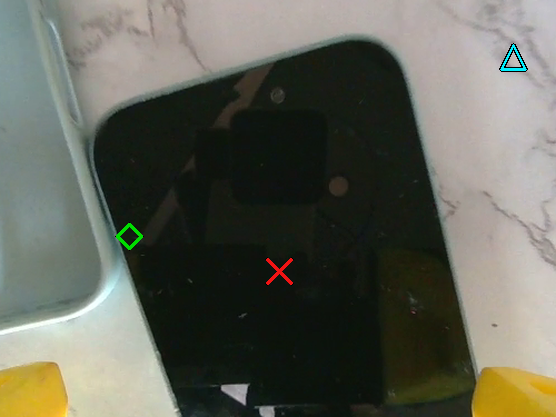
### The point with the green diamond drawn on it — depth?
9.7 cm

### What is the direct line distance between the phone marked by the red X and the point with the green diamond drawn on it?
3.5 cm

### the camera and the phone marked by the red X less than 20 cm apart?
yes

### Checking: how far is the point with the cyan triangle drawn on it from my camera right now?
10.6 cm

